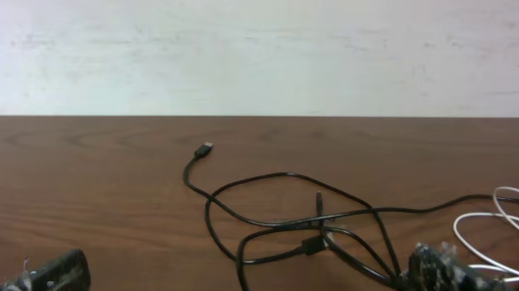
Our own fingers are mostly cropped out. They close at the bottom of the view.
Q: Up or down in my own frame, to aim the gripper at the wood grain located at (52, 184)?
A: It's down.
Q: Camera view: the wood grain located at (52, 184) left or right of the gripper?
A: Pretty sure it's left.
